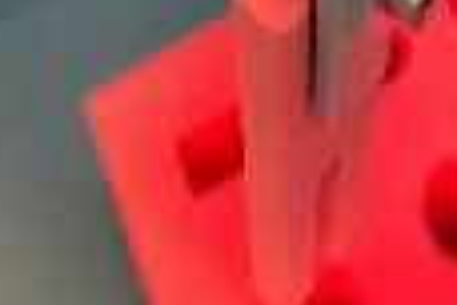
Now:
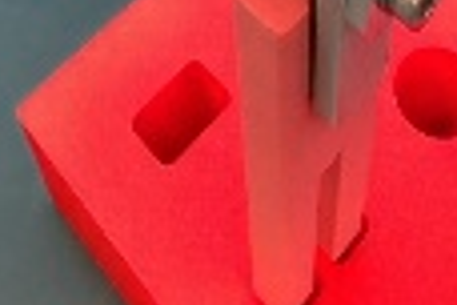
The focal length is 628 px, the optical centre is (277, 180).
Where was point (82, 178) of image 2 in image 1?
[123, 181]
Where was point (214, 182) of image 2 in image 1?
[233, 226]
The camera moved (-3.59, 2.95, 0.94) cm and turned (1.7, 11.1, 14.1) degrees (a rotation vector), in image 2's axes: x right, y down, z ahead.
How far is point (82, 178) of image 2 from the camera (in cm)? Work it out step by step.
Match in image 1: (123, 181)
Lens distortion: small
Corrected for the turn = (123, 181) rotated by (-1.7, -11.1, -14.1) degrees = (-5, 256)
Shift in x = -5 − 82 = -87 px
Pixels from centre = -5 − 277 = -282 px
Depth = (focal length × move right − pixels from centre × move ahead) / shift = (628 × (-3.59) − (-282) × 0.94) / (-87) = (-2254.52 − (-265.08)) / (-87) = -1989.44 / (-87) = 22.9 cm
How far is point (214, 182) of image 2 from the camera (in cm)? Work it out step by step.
Match in image 1: (233, 226)
Lens distortion: small, but non-square pixels can throw off triangulation
Estimated depth ≈ 22.8 cm
